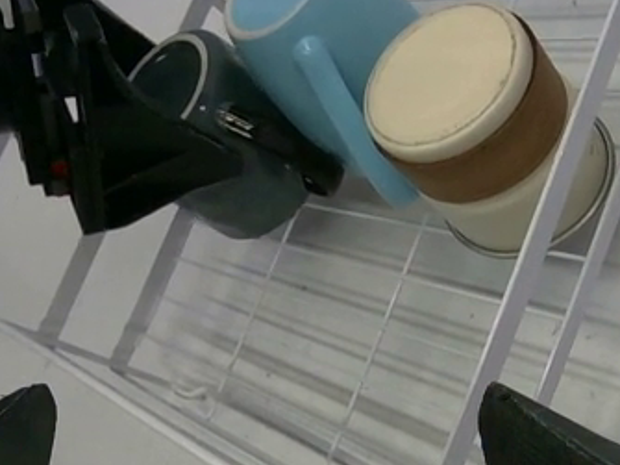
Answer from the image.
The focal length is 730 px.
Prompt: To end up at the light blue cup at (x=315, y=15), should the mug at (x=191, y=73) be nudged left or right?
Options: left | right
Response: right

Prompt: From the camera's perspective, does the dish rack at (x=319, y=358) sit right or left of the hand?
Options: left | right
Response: right

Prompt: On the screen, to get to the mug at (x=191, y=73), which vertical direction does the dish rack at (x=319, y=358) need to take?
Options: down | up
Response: up

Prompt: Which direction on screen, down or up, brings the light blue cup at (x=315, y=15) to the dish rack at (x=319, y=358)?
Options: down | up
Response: down

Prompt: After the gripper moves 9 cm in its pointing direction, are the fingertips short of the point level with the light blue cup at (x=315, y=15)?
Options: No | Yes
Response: Yes

